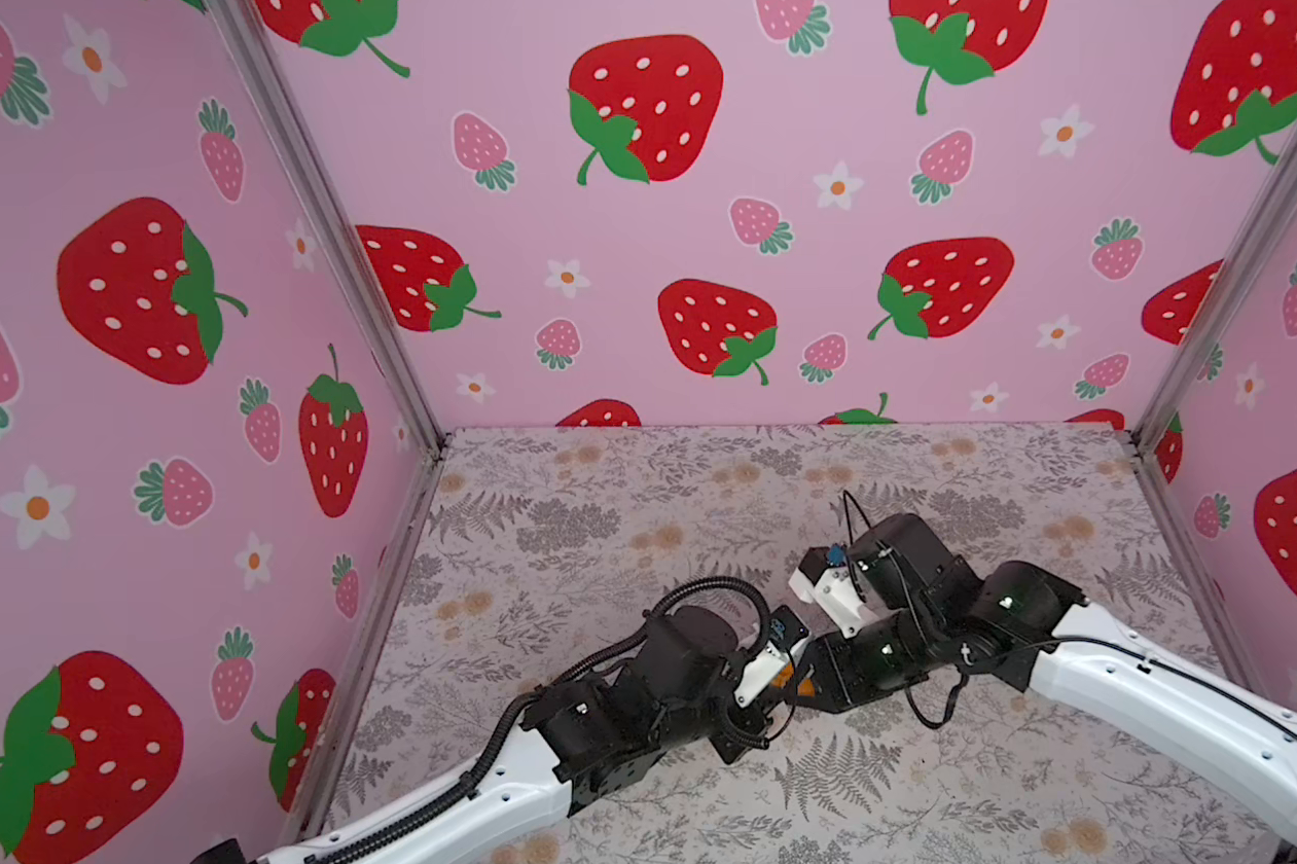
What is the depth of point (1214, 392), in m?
1.113
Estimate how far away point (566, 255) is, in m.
1.030
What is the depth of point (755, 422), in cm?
125.0
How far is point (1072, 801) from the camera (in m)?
0.865
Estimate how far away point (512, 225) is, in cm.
97.7
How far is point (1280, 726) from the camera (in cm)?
44.7
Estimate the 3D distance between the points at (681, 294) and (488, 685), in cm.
59.7
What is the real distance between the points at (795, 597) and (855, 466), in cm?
52.9
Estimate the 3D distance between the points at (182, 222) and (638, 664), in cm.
63.1
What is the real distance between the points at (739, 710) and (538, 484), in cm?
64.0
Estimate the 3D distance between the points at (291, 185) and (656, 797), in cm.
84.9
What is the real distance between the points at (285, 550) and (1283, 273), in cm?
127.0
